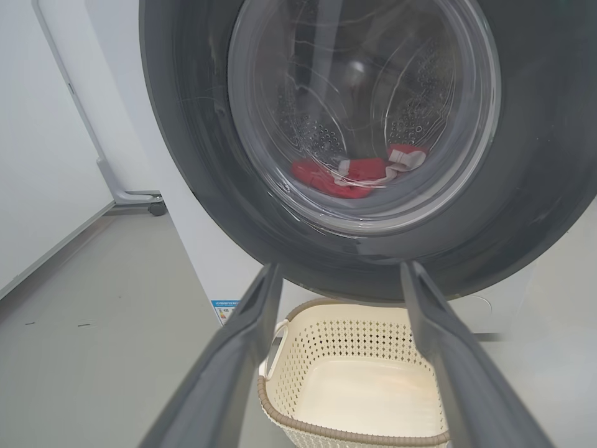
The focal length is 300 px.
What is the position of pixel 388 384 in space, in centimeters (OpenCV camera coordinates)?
(15.6, 27.9, 49.7)

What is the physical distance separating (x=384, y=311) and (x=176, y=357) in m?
0.419

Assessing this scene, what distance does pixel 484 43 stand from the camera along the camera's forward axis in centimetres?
30.4

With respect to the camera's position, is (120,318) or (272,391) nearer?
(272,391)

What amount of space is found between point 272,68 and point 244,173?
0.129m

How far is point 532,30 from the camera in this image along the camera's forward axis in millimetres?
264

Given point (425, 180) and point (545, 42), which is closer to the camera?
point (545, 42)

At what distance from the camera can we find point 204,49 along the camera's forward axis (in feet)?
1.113

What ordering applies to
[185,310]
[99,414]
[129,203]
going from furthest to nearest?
[129,203] > [185,310] > [99,414]

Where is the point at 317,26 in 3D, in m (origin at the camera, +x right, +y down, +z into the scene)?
(0.022, -0.224, 0.348)

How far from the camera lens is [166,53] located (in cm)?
32.4

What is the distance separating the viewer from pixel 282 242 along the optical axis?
41.3cm

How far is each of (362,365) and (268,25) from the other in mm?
534

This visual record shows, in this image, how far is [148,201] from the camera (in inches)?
44.85

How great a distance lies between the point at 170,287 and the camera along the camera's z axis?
30.87 inches

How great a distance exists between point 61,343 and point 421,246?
0.763 meters

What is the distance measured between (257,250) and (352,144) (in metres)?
0.205

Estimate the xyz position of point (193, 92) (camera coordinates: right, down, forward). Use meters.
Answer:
(-0.114, -0.145, 0.354)

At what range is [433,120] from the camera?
0.385 m

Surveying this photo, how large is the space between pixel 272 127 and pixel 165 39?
0.145m

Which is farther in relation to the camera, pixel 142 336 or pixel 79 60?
pixel 79 60

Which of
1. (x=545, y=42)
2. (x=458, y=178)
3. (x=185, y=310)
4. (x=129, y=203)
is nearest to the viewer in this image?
(x=545, y=42)

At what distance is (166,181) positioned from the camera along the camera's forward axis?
43.9 cm
